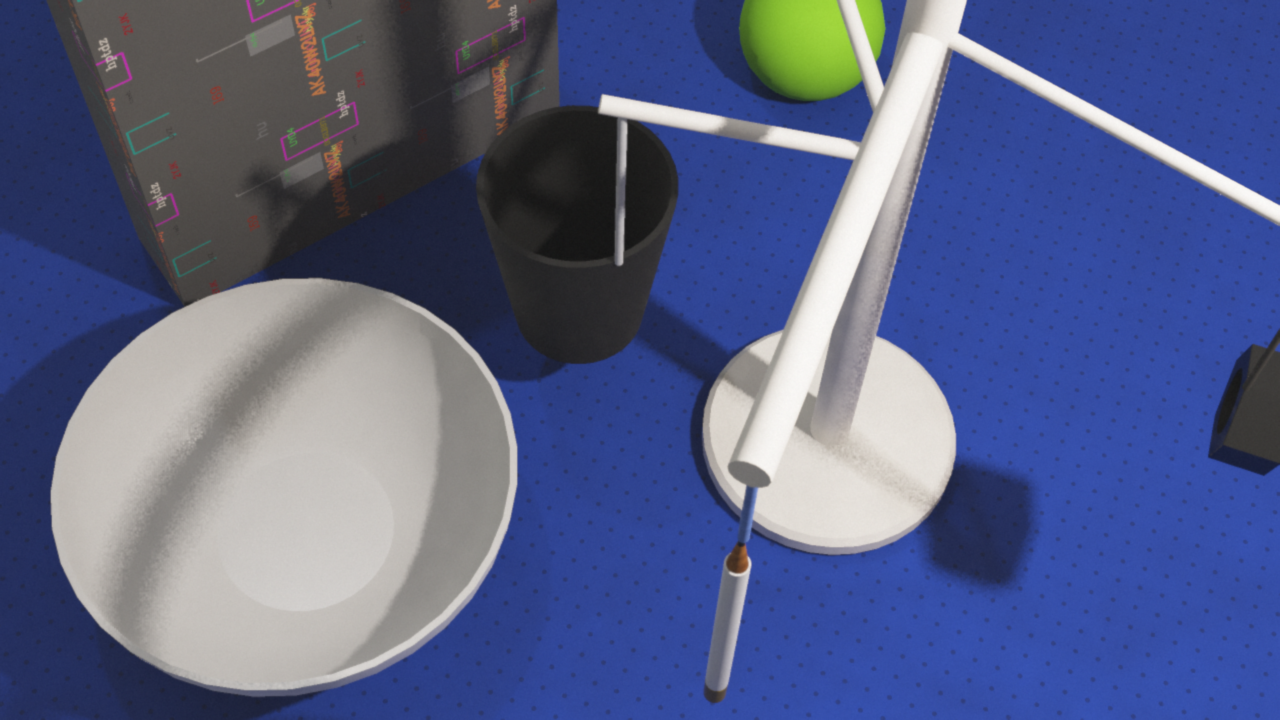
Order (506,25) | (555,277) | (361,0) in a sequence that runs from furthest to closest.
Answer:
(506,25), (361,0), (555,277)

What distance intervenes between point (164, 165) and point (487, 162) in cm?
15.1

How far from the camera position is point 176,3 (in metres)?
0.693

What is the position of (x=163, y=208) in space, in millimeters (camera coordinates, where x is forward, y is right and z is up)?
(780, -216, 69)

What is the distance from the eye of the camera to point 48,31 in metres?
0.938

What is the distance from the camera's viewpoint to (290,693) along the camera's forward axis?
691 mm

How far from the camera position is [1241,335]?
85.6 centimetres

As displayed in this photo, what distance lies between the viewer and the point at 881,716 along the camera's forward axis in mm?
749

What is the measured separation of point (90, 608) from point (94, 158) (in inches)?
11.45

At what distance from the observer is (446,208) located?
2.899 ft

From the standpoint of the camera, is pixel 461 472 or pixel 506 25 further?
pixel 506 25

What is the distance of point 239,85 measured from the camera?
751mm

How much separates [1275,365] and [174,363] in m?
0.472

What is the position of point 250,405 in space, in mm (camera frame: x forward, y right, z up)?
(805, -182, -21)

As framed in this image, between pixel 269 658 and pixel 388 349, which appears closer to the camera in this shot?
pixel 269 658

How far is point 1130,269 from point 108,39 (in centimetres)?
50.6

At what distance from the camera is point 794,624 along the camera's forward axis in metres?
0.770

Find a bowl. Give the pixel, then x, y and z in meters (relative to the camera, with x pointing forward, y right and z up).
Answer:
(285,486), at (0.794, -0.164, -0.058)
